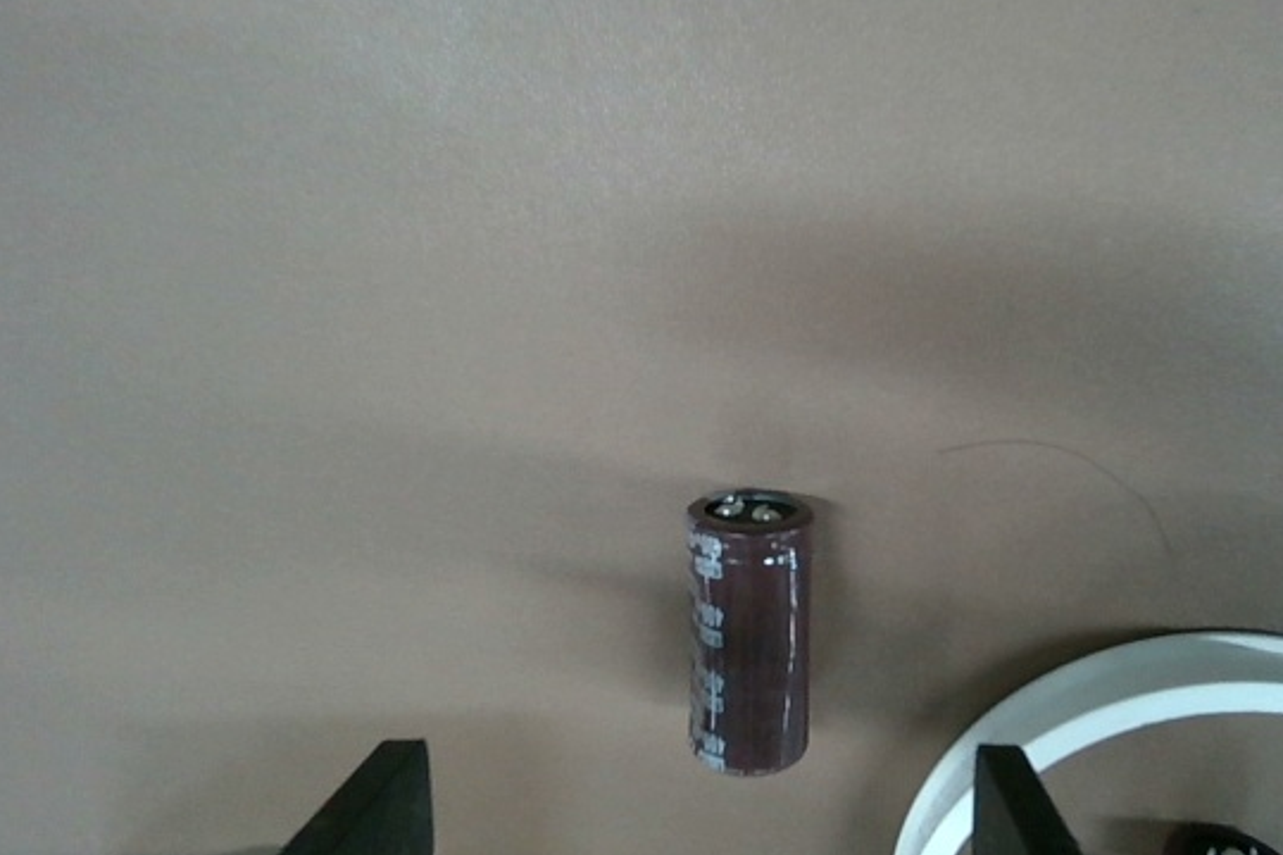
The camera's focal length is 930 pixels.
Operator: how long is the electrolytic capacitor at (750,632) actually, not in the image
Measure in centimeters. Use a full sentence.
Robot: The longest side of the electrolytic capacitor at (750,632) is approximately 6.7 cm.
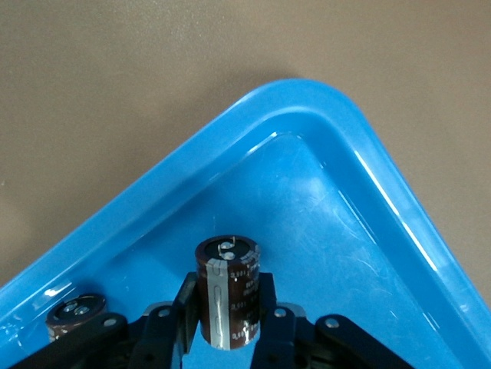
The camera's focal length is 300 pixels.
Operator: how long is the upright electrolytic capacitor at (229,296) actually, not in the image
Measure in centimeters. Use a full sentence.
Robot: The longest side of the upright electrolytic capacitor at (229,296) is approximately 5.3 cm.
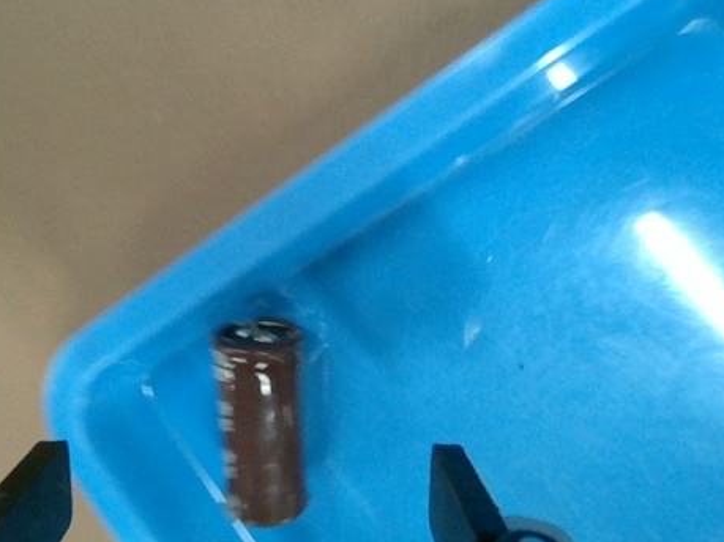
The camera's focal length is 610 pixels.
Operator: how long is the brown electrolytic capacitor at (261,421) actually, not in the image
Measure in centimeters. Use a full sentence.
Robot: The longest side of the brown electrolytic capacitor at (261,421) is approximately 6.5 cm.
